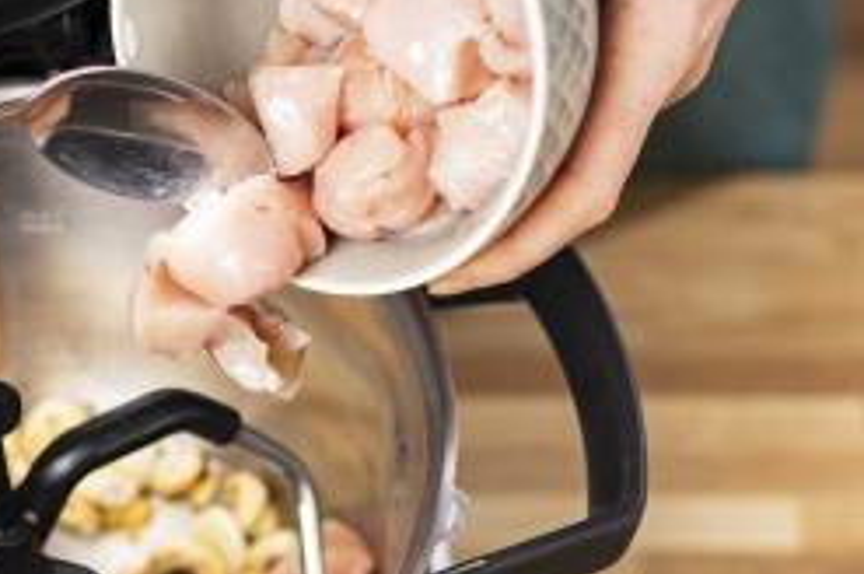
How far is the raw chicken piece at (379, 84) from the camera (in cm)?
80.3
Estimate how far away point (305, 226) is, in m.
0.818
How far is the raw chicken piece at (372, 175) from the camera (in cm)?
79.9
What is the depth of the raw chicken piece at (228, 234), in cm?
81.1
